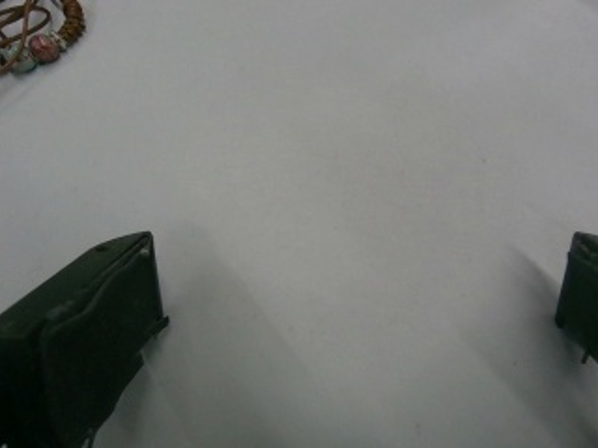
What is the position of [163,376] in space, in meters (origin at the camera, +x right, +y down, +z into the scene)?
(-0.030, 0.034, 0.092)

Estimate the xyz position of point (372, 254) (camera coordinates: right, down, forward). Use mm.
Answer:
(19, 8, 102)

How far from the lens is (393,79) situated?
128 millimetres

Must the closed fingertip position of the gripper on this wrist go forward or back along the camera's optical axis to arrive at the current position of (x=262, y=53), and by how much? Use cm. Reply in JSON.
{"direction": "forward", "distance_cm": 2.4}

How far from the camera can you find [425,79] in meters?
0.127

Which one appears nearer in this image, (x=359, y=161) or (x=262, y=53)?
(x=359, y=161)

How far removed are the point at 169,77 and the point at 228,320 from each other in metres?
0.083

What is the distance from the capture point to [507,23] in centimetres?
13.7

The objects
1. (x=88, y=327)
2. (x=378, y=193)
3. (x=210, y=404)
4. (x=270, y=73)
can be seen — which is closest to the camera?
(x=88, y=327)

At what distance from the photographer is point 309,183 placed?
0.112 meters

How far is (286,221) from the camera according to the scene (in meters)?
0.107

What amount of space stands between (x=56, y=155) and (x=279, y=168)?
65 mm

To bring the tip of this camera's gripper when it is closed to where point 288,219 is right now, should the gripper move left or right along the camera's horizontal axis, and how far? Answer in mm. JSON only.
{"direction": "left", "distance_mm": 18}

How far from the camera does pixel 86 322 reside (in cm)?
6.3

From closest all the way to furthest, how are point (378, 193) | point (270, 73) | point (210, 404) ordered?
point (210, 404) → point (378, 193) → point (270, 73)

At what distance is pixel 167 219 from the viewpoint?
11.0 cm

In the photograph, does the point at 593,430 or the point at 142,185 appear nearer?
the point at 593,430

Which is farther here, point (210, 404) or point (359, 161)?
point (359, 161)

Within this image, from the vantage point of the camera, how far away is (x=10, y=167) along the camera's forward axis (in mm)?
121

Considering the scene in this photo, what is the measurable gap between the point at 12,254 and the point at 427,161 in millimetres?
113

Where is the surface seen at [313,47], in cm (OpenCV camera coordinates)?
(0.5, -5.9, 13.6)

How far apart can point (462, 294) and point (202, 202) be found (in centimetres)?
7.1

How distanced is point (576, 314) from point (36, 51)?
6.53 inches

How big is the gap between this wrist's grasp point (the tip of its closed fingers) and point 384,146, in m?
0.031

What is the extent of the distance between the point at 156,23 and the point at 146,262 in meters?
0.103

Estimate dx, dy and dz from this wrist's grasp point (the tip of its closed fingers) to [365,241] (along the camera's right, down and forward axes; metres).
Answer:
(0.002, -0.002, -0.008)

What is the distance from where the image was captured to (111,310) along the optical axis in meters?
0.069
